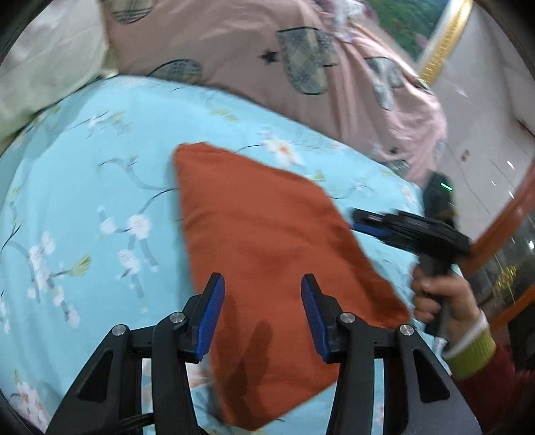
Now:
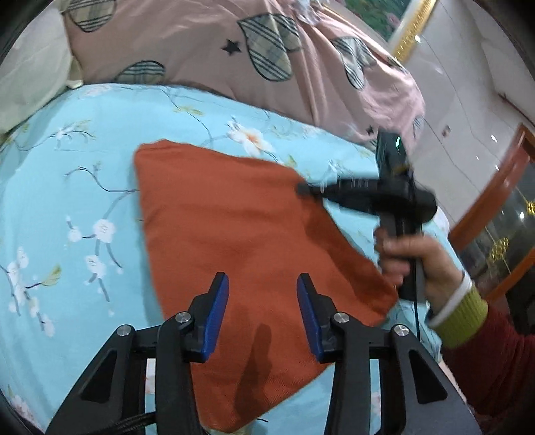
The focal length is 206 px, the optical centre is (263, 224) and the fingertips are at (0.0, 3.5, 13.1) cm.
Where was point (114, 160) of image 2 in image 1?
[150, 155]
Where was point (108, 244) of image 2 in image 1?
[142, 241]
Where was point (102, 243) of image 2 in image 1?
[137, 239]
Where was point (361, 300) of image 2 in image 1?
[379, 319]
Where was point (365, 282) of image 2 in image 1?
[384, 304]
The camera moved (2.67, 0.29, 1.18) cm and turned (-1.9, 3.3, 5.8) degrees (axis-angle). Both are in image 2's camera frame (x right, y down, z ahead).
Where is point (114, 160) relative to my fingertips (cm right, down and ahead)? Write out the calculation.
Same point in image 1: (150, 155)
Lens distortion: too large to triangulate
Depth by eye ~ 22.6 cm
Right of the camera ~ -21.1 cm
Down from the camera ~ -9.1 cm
From the fingertips = (right, down, depth) - fingertips = (-21.1, -9.1, 22.6) - (0.0, 3.5, 13.1) = (-21.1, -12.6, 9.5) cm
Would the fingertips close on that exact spot? no
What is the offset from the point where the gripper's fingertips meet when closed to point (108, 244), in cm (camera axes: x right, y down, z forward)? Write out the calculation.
Same point in image 1: (142, 241)
Lens distortion: too large to triangulate
Depth by eye ~ 16.3 cm
Right of the camera ~ -15.5 cm
Down from the camera ~ 2.0 cm
From the fingertips = (right, down, depth) - fingertips = (-15.5, 2.0, 16.3) - (0.0, 3.5, 13.1) = (-15.5, -1.5, 3.2) cm
Would the fingertips close on that exact spot? no
